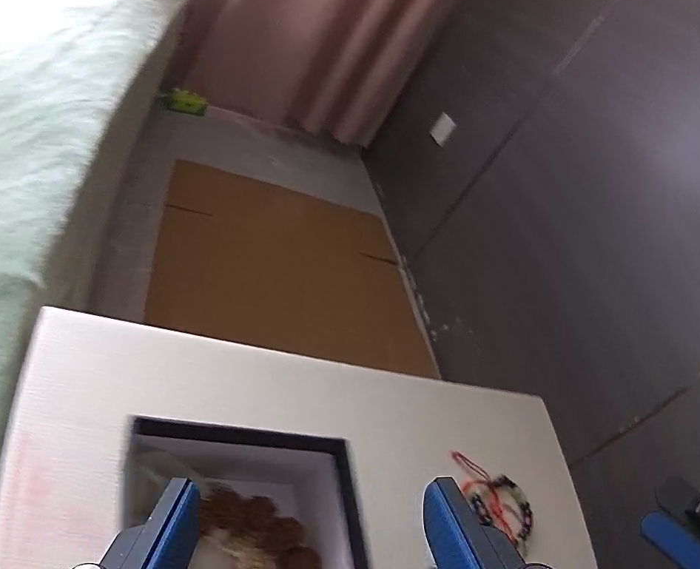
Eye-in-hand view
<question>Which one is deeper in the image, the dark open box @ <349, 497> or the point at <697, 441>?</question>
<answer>the point at <697, 441></answer>
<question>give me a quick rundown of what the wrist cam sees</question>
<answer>A white surface in the foreground holds a dark-rimmed open compartment with brown items inside, plus a beaded bracelet with red cord. Behind it, a flat brown sheet lies on a grey floor between a pale green fabric-covered edge and a dark panelled wall. Pinkish curtains hang at the far end.</answer>
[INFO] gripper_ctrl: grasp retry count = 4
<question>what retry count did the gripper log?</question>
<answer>It logged a grasp retry count of 4.</answer>
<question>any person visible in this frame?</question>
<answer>No, nobody is in view.</answer>
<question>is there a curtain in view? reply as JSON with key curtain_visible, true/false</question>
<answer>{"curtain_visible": true}</answer>
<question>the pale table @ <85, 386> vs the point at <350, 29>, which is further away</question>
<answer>the point at <350, 29></answer>
